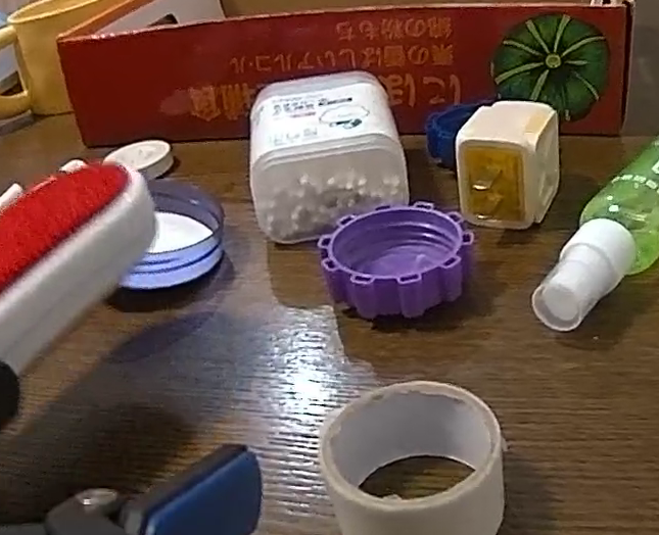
Work out which of the spot at pixel (584,258) and the spot at pixel (646,480) is closer to the camera.
A: the spot at pixel (646,480)
B: the spot at pixel (584,258)
A
Need the farther of the spot at pixel (585,155) and the spot at pixel (352,253) from the camera.
A: the spot at pixel (585,155)
B: the spot at pixel (352,253)
A
Distance to the spot at pixel (182,140) exceeds distance to the spot at pixel (73,518) by how much?
A: 34.8 cm
B: 17.2 cm
A
How far into the scene is the spot at pixel (415,191), counting from the camera?
A: 33.9 cm
B: 19.7 cm
A
what's the real distance the spot at pixel (415,191) to the spot at pixel (585,155)
A: 0.8 cm
B: 8.7 cm
C: 4.0 cm
D: 1.8 cm
B
